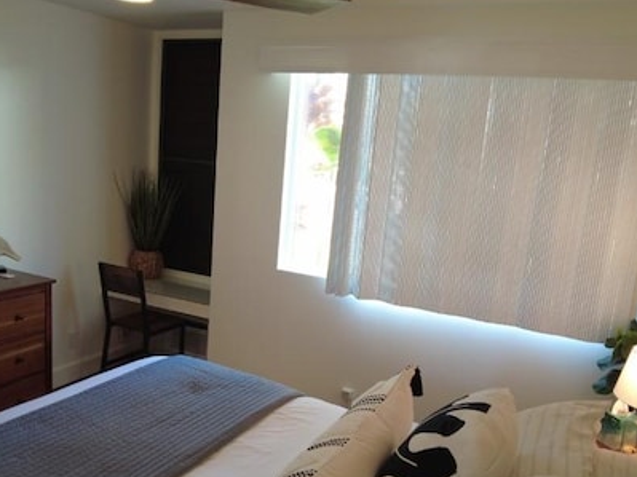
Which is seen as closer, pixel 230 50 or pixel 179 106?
pixel 230 50

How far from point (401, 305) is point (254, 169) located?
115cm

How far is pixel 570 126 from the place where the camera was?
105 inches

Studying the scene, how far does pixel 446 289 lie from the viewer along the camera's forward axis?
2945 millimetres

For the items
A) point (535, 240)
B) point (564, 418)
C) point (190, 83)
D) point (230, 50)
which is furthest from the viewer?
point (190, 83)

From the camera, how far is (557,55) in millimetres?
2630

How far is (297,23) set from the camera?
3.17 meters

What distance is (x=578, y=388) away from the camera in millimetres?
2802

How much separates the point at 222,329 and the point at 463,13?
7.19ft

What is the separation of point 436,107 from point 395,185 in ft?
1.38

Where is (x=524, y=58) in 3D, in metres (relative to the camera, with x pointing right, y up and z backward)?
(0.90, 0.79, -2.69)

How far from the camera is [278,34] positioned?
3.23 meters

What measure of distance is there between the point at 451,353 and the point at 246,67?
6.34ft

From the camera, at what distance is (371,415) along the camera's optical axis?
5.42 feet

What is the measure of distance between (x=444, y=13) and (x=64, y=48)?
7.47 feet

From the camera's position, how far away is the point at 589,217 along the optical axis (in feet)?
8.73

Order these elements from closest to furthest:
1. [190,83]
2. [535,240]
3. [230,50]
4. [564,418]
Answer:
[564,418] < [535,240] < [230,50] < [190,83]

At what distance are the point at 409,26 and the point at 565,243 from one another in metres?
1.27

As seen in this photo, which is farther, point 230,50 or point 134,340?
point 134,340

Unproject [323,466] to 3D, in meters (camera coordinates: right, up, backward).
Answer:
(0.01, -0.56, -1.40)

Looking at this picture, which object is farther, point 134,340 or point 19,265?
point 134,340

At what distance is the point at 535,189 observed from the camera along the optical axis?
274cm

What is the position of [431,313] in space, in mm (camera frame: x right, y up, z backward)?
(584, -394, -3044)
